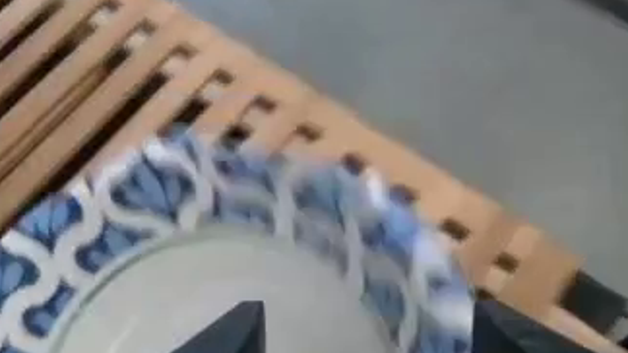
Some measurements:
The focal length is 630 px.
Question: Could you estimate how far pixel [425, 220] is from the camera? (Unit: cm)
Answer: ~27.6 centimetres

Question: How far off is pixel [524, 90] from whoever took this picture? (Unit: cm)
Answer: ~149.2 centimetres

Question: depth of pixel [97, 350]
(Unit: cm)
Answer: ~24.1 centimetres

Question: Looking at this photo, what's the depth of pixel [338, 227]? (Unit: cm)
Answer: ~24.8 centimetres

